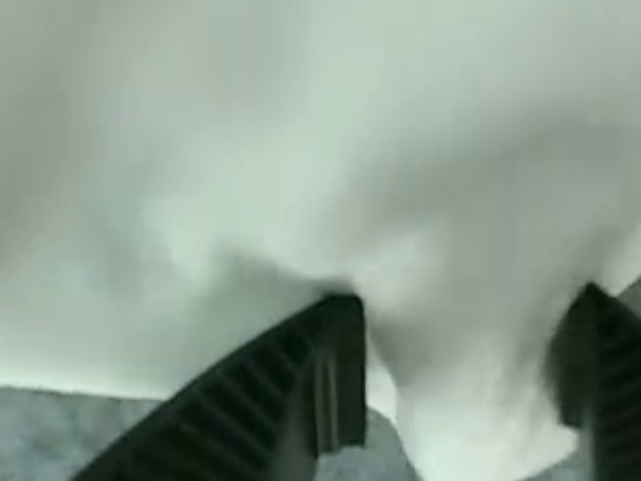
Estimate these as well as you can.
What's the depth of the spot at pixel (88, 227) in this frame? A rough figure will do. 11 centimetres
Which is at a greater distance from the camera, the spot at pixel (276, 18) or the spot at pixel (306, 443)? the spot at pixel (306, 443)
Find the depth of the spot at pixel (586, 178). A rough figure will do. 11 centimetres
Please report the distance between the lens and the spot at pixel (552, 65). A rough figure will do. 10 centimetres
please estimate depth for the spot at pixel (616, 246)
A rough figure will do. 11 centimetres
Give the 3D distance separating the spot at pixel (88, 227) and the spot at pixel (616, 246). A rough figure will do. 6 centimetres
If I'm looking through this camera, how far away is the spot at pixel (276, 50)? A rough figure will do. 9 centimetres
